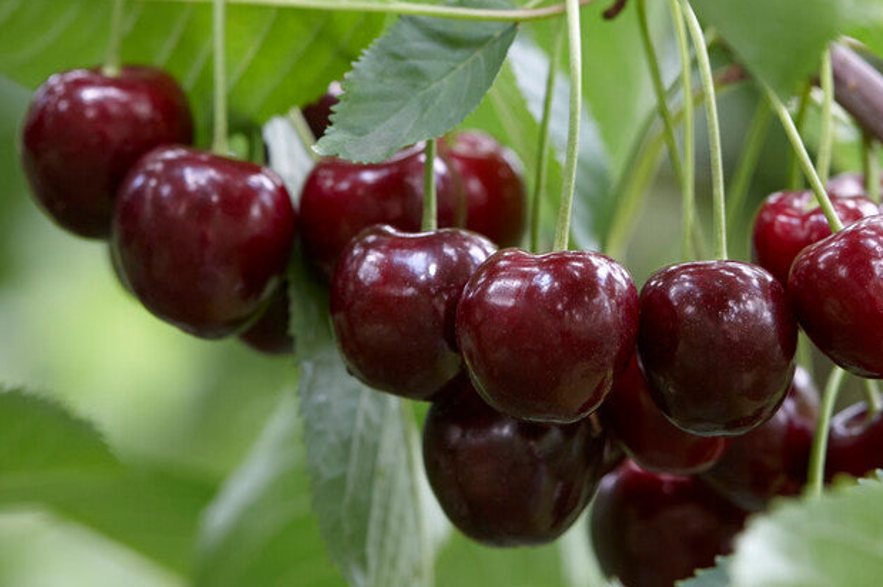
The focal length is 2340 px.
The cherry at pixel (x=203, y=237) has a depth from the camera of 30.9 cm.
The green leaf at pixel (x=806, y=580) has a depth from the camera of 24.8 cm.
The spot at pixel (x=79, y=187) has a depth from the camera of 32.8 cm.
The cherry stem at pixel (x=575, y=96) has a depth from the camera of 29.9 cm.
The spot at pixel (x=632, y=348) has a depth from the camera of 29.4 cm.
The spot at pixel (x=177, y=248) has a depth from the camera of 30.9 cm.
